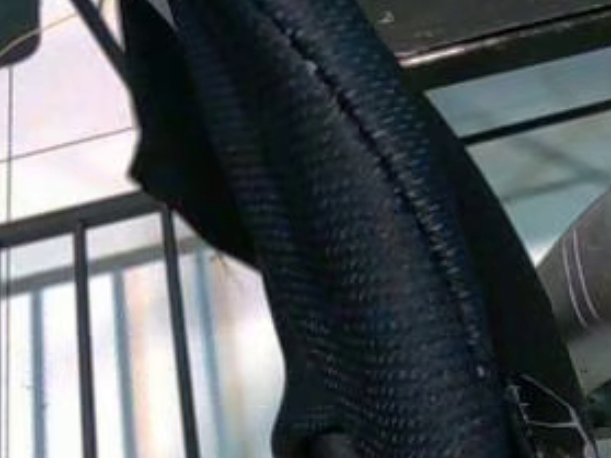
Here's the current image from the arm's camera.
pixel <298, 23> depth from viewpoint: 3 inches
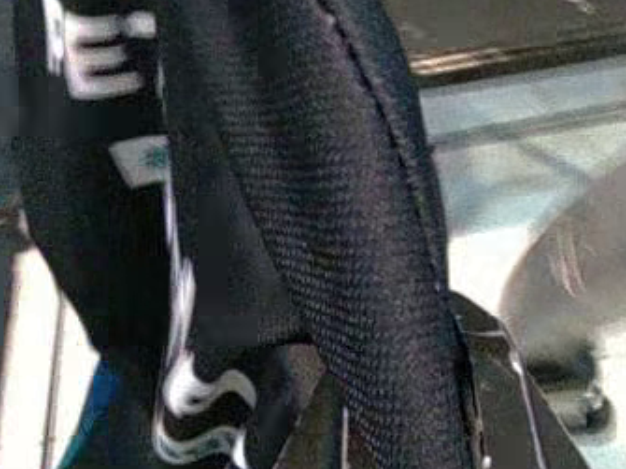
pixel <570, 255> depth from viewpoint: 20 inches
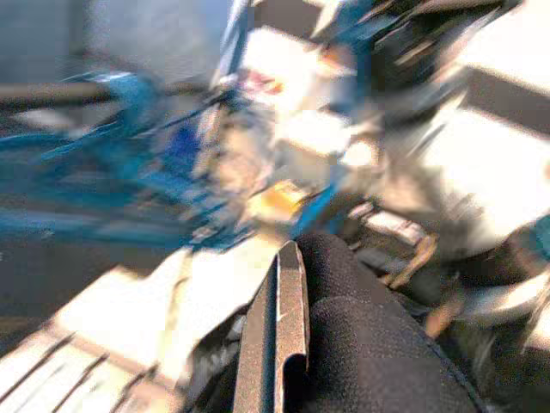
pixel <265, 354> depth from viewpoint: 3 inches
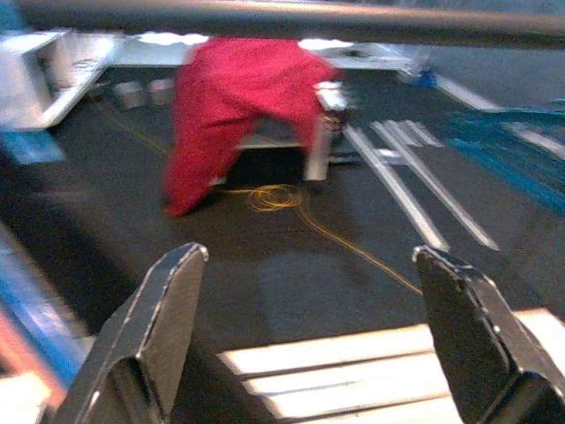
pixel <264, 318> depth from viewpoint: 39 inches
